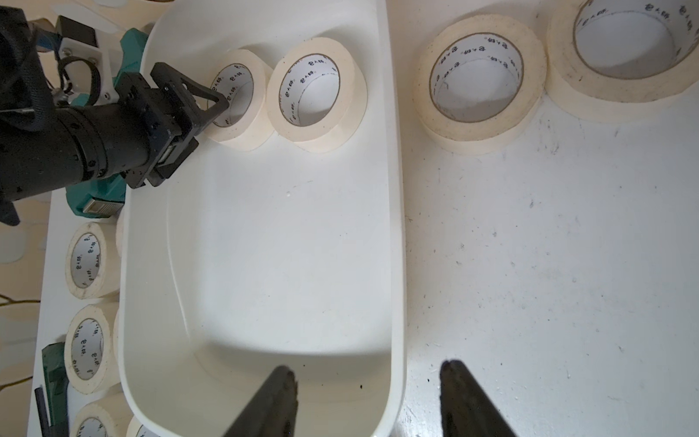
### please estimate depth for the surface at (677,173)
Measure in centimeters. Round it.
22

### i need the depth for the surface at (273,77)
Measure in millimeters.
354

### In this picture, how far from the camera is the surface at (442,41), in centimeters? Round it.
28

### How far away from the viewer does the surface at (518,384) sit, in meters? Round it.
0.25

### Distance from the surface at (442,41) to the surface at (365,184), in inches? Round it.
6

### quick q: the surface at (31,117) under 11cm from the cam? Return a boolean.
false

